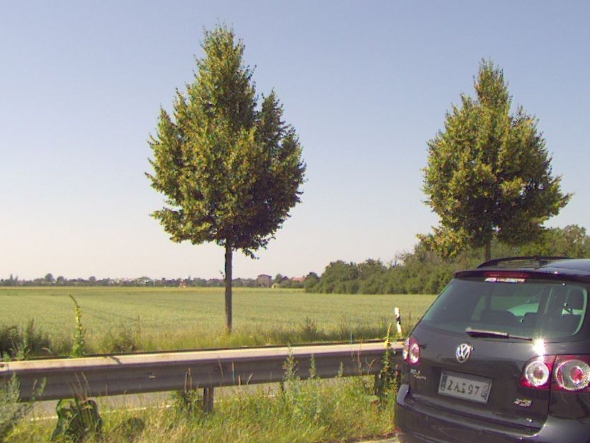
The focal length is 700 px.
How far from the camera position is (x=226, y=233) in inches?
884

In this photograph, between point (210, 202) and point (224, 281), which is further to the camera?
point (224, 281)

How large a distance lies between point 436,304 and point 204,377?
2.40m

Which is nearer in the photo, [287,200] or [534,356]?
[534,356]

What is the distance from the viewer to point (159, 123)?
75.0ft

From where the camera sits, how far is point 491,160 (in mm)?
28921

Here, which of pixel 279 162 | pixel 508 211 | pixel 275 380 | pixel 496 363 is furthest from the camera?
pixel 508 211

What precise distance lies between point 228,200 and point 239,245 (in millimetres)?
2462

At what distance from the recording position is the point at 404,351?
4798 mm

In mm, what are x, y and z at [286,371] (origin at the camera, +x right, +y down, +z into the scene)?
(-76, 1304, 6251)

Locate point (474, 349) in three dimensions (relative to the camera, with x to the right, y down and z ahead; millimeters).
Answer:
(1084, 742, 4218)

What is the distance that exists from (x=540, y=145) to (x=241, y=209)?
14.2m

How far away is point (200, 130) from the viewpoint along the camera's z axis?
69.8 ft

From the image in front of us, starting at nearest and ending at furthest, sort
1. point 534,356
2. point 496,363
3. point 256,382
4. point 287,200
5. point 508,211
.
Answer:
point 534,356, point 496,363, point 256,382, point 287,200, point 508,211

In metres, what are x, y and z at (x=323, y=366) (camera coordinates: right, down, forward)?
(0.28, 1.36, 6.78)

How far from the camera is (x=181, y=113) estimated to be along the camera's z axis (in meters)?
23.2

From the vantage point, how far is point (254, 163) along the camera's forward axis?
2193 centimetres

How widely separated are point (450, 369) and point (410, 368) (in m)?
0.41

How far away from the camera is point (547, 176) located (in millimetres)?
29552

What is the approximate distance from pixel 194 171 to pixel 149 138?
8.55 ft

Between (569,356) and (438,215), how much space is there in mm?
28642

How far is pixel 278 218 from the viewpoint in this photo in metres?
23.4

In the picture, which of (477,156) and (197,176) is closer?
(197,176)
